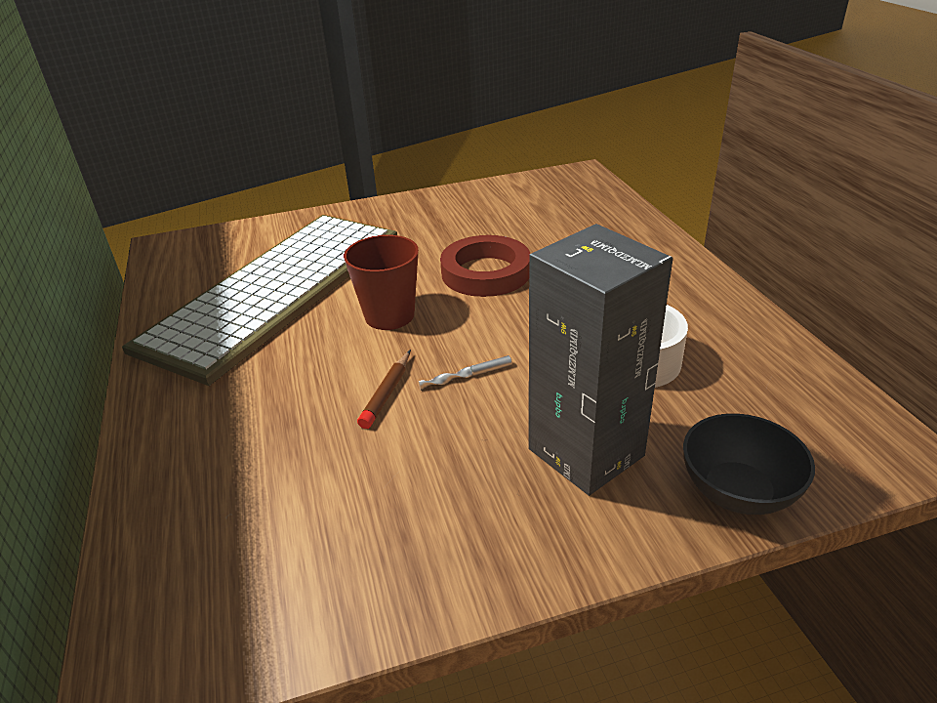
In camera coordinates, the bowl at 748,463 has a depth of 616mm.
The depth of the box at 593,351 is 516mm.
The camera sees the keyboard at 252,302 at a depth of 844mm.
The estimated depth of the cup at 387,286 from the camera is 770mm.
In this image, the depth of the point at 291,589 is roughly 542mm.
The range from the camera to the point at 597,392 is 534mm.
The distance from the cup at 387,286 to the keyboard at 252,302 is 184mm.
